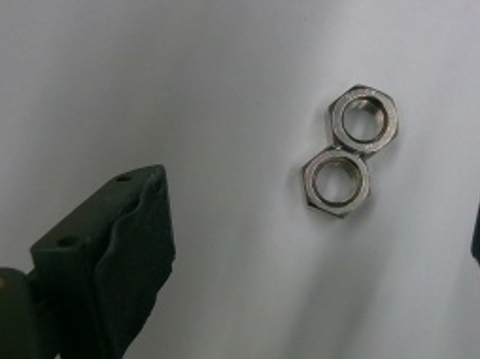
**Question:** How wide must the gripper open to fit around the small silver hexagonal steel nut at pixel (x=333, y=155)?
Options: 2.0 centimetres | 4.0 centimetres
**Answer:** 2.0 centimetres

